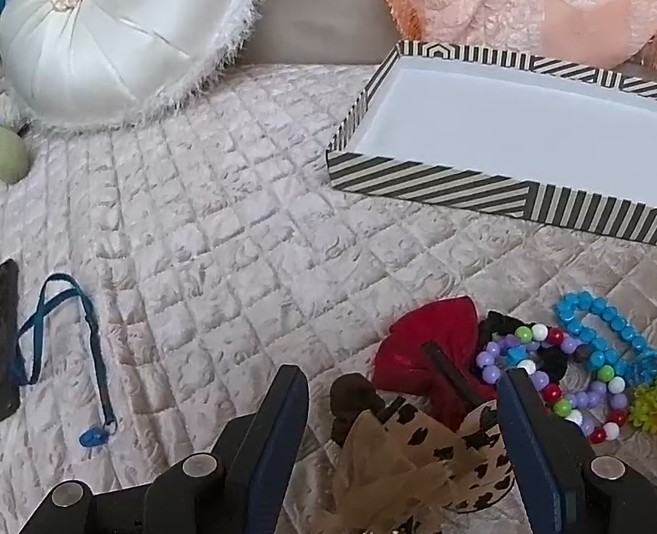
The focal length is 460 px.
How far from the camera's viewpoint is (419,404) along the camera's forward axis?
229 millimetres

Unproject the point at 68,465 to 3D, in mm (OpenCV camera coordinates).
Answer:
(-161, 115, 229)

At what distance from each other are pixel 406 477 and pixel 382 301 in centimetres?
16.2

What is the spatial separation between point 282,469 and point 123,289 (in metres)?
0.262

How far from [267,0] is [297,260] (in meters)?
0.411

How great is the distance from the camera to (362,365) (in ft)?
0.828

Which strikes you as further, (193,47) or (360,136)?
(193,47)

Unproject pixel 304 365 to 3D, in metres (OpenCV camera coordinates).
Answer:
(-0.014, 0.055, 0.256)

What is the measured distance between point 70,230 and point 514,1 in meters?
0.507

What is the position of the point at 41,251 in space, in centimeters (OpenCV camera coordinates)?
(-26.3, -1.4, 36.4)

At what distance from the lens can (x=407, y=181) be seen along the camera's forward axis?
12.72 inches

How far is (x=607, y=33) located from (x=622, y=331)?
0.353 meters

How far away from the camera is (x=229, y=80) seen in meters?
0.536

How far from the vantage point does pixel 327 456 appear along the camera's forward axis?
21.8 cm

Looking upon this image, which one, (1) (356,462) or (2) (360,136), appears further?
(2) (360,136)

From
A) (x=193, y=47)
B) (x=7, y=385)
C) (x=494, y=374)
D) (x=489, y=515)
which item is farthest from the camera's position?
(x=193, y=47)

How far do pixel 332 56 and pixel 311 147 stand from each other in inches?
9.29

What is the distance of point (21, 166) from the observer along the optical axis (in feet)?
1.507

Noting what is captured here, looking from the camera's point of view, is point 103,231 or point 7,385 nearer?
point 7,385

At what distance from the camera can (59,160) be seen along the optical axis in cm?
46.8

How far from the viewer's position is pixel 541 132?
0.377m

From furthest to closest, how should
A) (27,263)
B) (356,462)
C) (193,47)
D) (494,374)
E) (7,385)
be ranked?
(193,47), (27,263), (7,385), (494,374), (356,462)

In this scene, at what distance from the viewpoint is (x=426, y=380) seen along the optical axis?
0.223 metres
